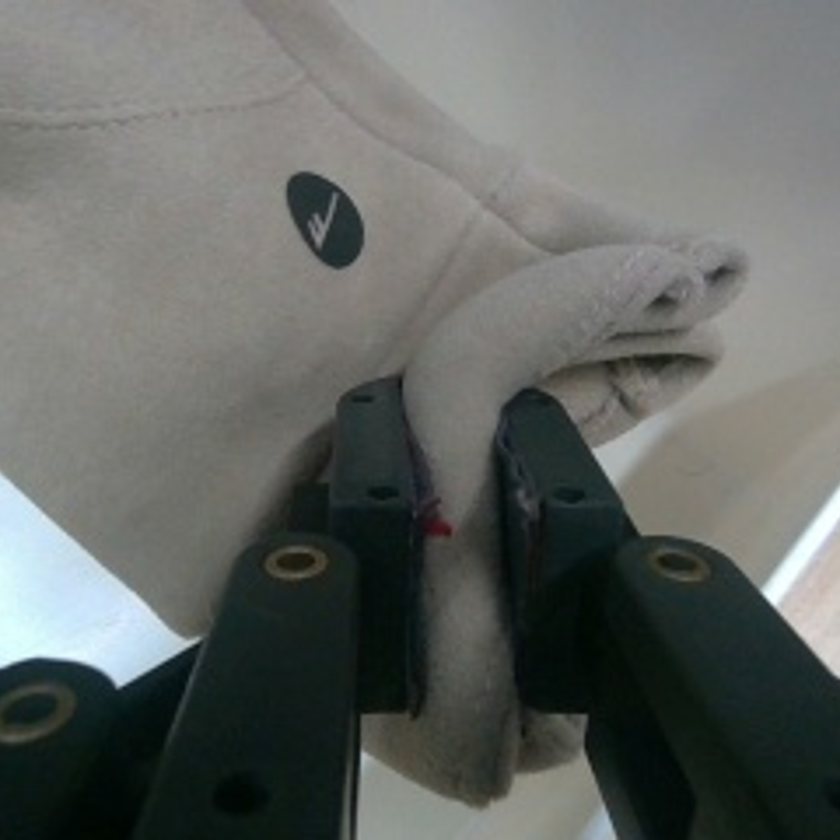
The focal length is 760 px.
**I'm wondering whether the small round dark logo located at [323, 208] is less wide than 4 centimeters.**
yes

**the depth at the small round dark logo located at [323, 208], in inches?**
5.3 inches

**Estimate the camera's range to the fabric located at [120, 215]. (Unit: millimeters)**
104 millimeters

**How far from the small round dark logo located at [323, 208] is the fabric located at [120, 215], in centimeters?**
4.0 centimeters

